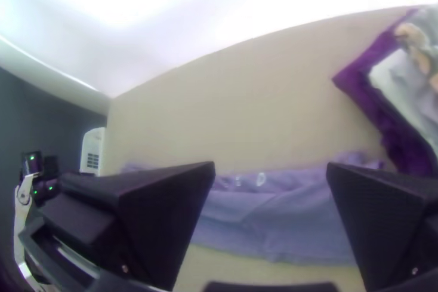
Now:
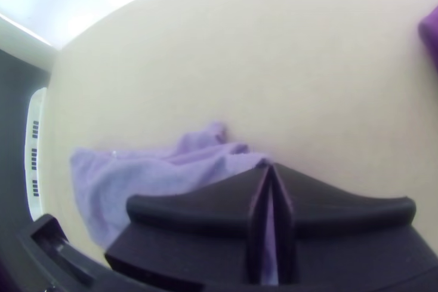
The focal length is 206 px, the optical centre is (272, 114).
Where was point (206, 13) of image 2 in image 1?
[223, 82]
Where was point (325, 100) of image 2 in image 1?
[285, 129]
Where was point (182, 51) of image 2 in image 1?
[212, 106]
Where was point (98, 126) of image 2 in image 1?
[162, 153]
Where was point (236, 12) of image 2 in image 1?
[239, 81]
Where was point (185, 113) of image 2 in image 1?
[217, 142]
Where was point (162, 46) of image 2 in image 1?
[200, 104]
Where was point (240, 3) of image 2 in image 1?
[242, 75]
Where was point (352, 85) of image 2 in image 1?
[300, 119]
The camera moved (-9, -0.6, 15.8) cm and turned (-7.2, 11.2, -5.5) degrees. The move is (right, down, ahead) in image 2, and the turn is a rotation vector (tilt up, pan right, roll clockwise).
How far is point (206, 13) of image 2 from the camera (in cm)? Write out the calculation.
Same point in image 1: (223, 82)
Lens distortion: too large to triangulate
Depth by eye ≈ 22.2 cm
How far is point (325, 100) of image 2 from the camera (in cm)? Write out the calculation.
Same point in image 1: (285, 129)
Lens distortion: small
Corrected for the turn = (285, 129) rotated by (7.2, -11.2, 5.5) degrees = (244, 102)
Shift in x = 244 − 325 = -81 px
Pixels from centre = 244 − 272 = -28 px
Depth = (focal length × move right − pixels from centre × move ahead) / shift = (206 × (-9) − (-28) × 15.8) / (-81) = (-1854 − (-442.4)) / (-81) = -1411.6 / (-81) = 17.4 cm
